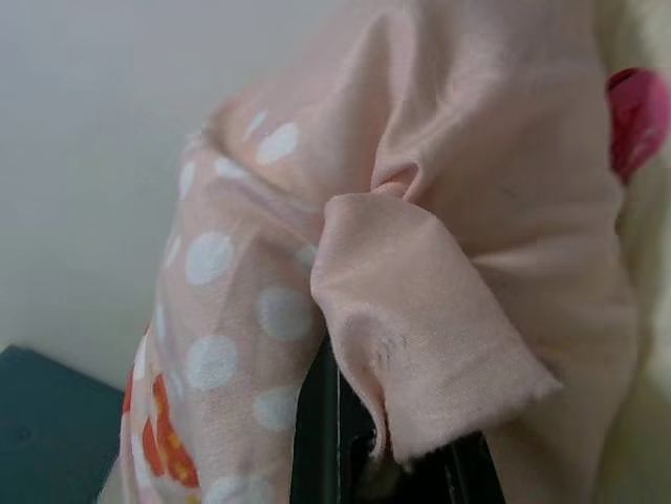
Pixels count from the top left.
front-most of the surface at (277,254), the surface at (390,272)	the surface at (390,272)
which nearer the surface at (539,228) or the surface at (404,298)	the surface at (404,298)
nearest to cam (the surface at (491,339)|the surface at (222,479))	the surface at (491,339)
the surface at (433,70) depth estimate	10.2 centimetres
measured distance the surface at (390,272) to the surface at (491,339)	1.9 centimetres
